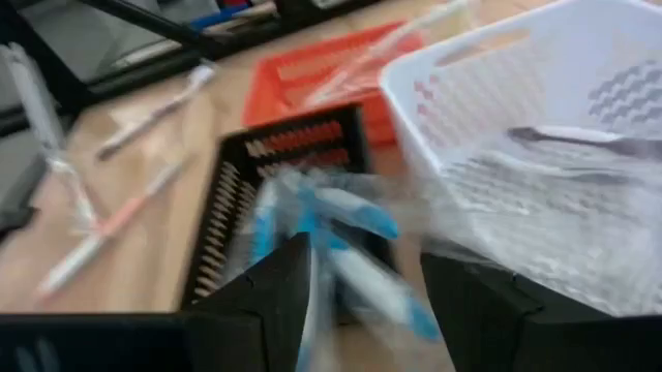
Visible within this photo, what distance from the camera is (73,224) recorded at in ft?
1.061

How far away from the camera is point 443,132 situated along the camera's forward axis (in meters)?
0.245

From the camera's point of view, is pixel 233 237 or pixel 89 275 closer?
pixel 233 237

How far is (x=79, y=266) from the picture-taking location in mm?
276

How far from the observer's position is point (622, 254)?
0.580ft

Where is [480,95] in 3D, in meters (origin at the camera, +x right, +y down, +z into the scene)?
(0.102, -0.064, 0.230)

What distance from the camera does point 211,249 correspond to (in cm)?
19.9

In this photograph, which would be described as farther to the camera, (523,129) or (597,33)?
(523,129)

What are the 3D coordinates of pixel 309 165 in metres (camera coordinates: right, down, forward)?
(-0.018, -0.017, 0.269)

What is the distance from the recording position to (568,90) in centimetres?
23.2

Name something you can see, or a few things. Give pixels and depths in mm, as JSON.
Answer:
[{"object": "wrapped blue toothbrush", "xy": [371, 216], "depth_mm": 159}]

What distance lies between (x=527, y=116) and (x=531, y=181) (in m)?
0.059

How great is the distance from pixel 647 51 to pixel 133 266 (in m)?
0.370

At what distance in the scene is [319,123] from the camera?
0.252 metres

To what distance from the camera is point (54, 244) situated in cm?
31.1

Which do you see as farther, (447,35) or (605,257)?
(447,35)

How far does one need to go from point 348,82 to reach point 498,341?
0.816 ft

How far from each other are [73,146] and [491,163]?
1.636 feet
